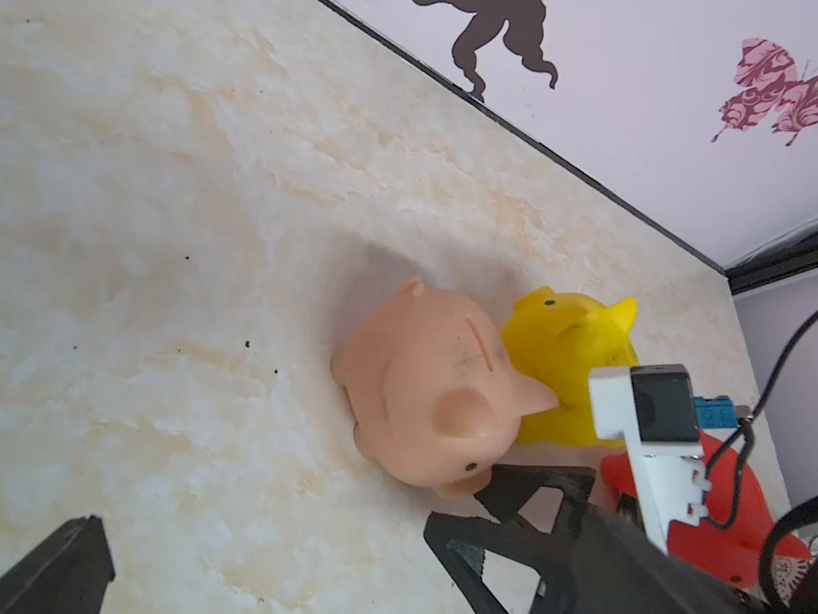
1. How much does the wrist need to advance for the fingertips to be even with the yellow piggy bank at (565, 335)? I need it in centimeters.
24.5 cm forward.
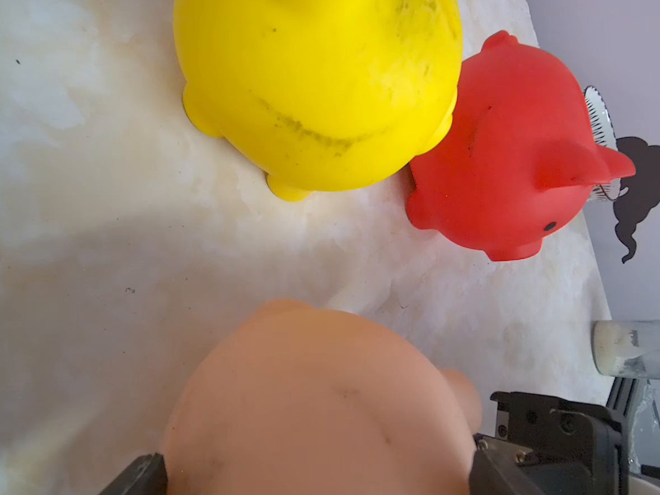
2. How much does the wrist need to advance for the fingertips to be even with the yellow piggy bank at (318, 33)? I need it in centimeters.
6.3 cm forward.
